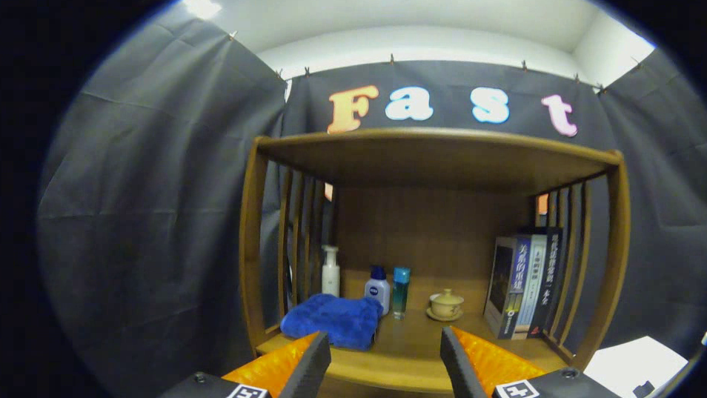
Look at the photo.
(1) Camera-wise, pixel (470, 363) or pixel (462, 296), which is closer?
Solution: Pixel (470, 363)
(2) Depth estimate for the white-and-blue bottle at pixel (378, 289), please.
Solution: 53.1 centimetres
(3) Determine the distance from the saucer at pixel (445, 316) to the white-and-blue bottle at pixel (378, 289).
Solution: 17.9 centimetres
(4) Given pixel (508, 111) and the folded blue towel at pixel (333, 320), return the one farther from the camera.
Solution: Pixel (508, 111)
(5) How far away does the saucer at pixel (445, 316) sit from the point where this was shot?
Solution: 46.6 centimetres
